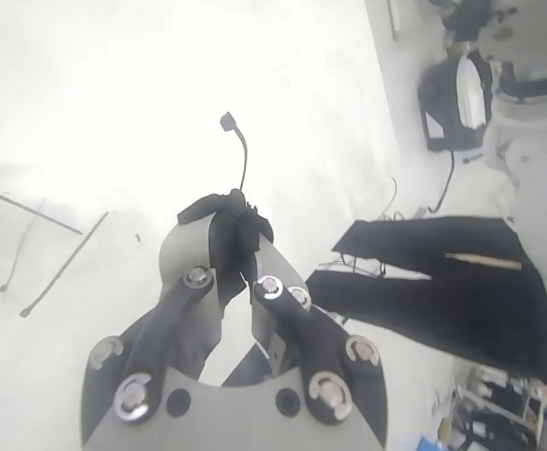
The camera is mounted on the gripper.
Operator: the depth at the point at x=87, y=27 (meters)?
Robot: Close to 0.191m.
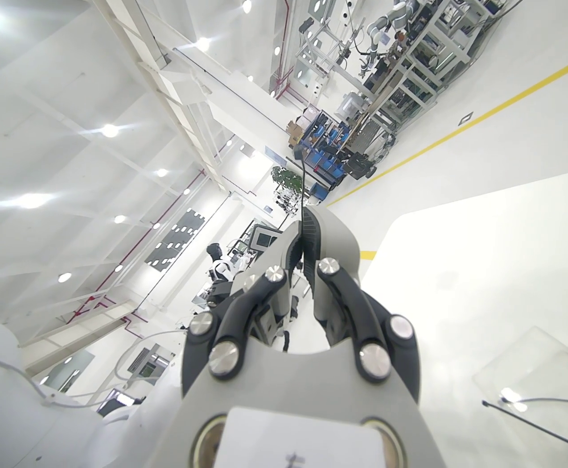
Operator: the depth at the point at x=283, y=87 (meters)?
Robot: Close to 6.114m.
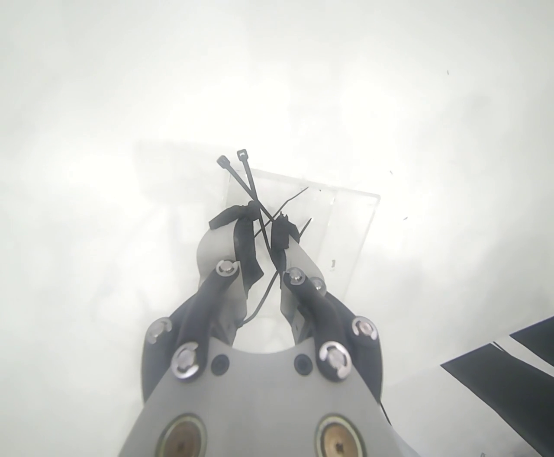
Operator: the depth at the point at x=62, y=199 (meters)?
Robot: Close to 0.125m.
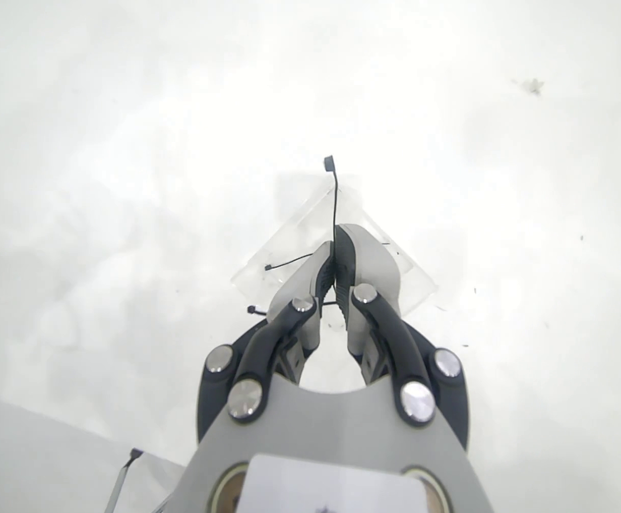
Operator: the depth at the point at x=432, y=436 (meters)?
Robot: Close to 0.056m.
